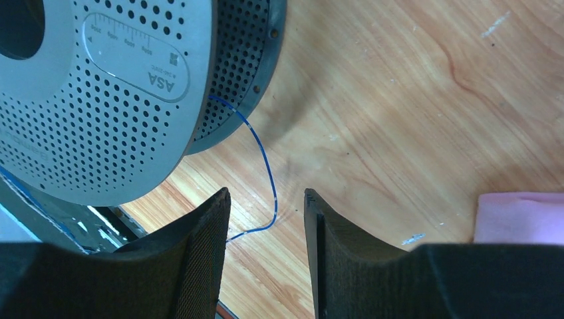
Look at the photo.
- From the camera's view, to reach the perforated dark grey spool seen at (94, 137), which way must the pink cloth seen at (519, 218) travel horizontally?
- Left
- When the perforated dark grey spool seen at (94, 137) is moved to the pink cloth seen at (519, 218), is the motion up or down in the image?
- Down
